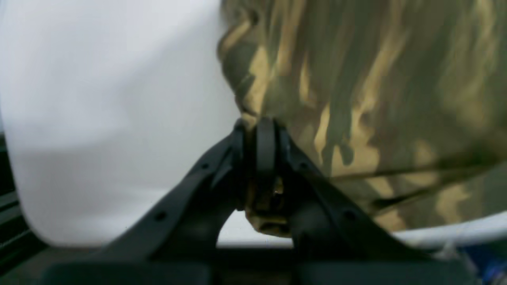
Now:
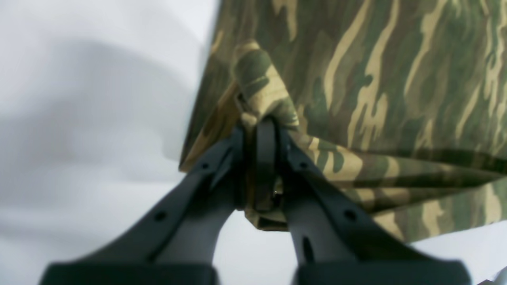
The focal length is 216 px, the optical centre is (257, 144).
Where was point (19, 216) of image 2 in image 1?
[128, 107]
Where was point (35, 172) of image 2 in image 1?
[136, 71]
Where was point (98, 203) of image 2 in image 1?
[175, 92]
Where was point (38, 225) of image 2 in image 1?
[139, 113]
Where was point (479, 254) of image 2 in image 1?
out of view
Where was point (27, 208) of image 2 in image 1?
[132, 100]
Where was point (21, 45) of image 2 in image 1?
out of view
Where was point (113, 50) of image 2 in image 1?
out of view
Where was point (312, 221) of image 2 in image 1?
on the gripper
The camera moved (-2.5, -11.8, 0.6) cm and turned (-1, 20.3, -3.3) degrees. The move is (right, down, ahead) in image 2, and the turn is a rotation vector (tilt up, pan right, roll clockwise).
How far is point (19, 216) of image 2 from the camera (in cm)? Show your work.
Match in image 1: (128, 107)
Lens distortion: too large to triangulate
Estimated depth ~ 17.5 cm
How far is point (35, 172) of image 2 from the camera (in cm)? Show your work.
Match in image 1: (136, 71)
Lens distortion: too large to triangulate
Estimated depth ~ 17.0 cm
